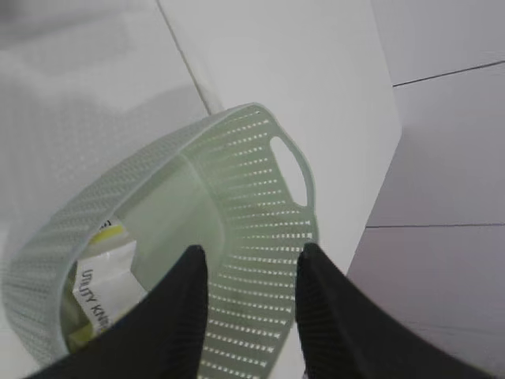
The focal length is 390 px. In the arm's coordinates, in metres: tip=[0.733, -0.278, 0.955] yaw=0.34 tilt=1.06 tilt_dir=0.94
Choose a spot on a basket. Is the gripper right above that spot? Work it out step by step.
Basket: at (206, 185)
Spot straight below the gripper: (81, 244)
Gap right in the picture: about 0.170 m
Gap up in the picture: about 0.035 m
Picture right, in the arm's axes = (cos(yaw), sin(yaw)) = (cos(0.34), sin(0.34)) = (0.943, 0.333)
Picture up, in the arm's axes = (-sin(yaw), cos(yaw)) = (-0.333, 0.943)
Move = gap right * picture right + gap up * picture up = 0.170 * (0.943, 0.333) + 0.035 * (-0.333, 0.943) = (0.149, 0.090) m
New position = tip + move = (0.733, -0.278) + (0.149, 0.090) = (0.882, -0.188) m
Distance to move = sqrt(0.149^2 + 0.090^2) = 0.174 m
Lined up (within 0.02 m)? 0.174 >= 0.02, so no
